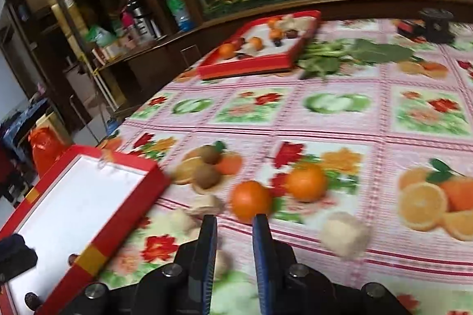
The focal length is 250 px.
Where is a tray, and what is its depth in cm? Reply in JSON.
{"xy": [270, 60], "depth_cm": 39.1}
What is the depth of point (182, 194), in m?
0.26
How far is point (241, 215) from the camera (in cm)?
19.2
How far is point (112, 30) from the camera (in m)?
1.80
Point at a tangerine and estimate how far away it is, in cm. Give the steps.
Position in the image: (250, 199)
Opposite edges: (231, 210), (269, 191)
Size in the image = √((269 − 231)² + (210 − 191)²) = 42 px
Actual size ≈ 3.3 cm
Distance = focal length × actual size ÷ size in the image = 250 × 3.3 ÷ 42 = 19.6 cm
